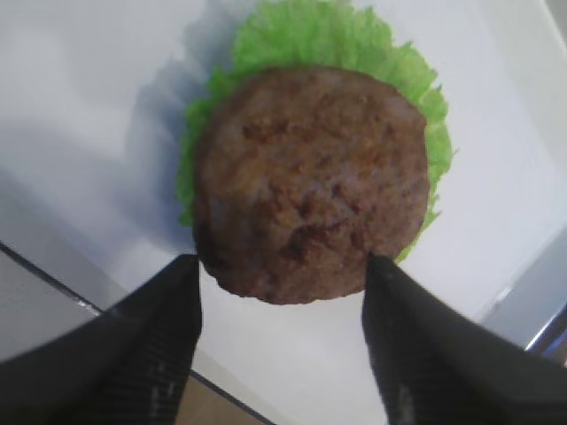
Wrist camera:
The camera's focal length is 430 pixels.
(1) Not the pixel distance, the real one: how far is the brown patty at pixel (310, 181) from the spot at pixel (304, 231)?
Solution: 1.8cm
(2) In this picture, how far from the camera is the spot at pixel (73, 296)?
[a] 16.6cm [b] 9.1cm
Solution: a
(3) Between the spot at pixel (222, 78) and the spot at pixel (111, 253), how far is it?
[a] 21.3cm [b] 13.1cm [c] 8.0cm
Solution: c
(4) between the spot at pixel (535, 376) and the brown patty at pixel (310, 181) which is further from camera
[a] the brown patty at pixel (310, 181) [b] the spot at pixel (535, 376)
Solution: a
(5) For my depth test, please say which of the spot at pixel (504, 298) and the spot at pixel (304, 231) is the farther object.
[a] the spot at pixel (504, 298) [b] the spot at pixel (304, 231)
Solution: a
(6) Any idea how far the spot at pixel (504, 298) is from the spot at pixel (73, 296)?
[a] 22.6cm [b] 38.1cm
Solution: a
